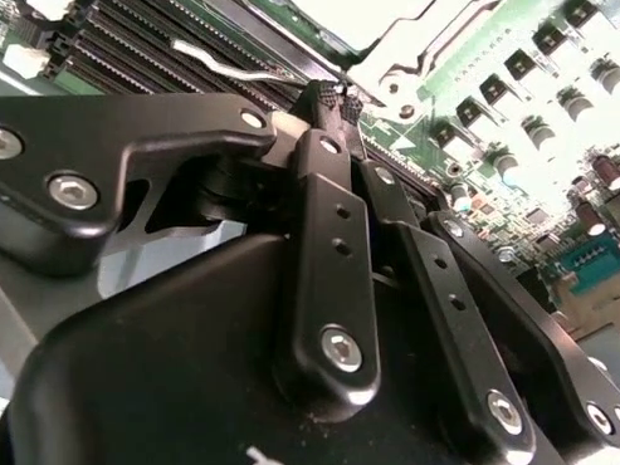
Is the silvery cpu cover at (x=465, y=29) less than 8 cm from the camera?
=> Nope.
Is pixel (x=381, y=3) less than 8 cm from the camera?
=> Nope.
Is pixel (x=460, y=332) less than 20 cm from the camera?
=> Yep.
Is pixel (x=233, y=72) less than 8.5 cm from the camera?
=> Nope.
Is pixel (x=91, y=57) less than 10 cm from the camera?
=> Nope.
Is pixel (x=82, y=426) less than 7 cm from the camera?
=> Yep.
